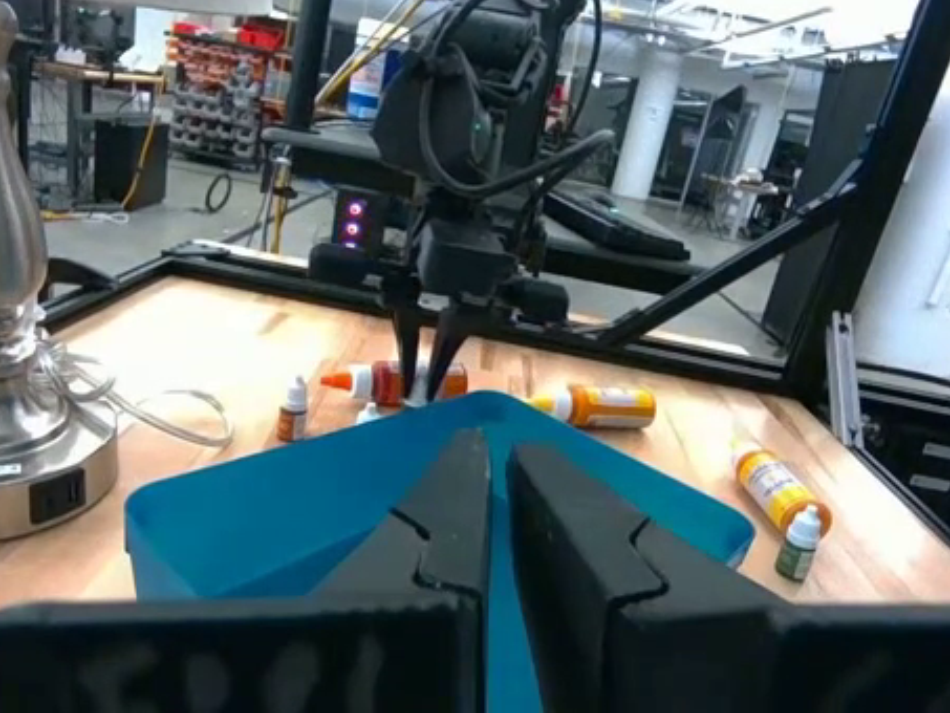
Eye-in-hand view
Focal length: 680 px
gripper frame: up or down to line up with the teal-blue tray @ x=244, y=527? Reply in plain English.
In the tool frame, the vertical direction toward the teal-blue tray @ x=244, y=527 is down.
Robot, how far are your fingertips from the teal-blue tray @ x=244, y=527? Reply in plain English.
The teal-blue tray @ x=244, y=527 lies roughly 0.259m from the fingertips.
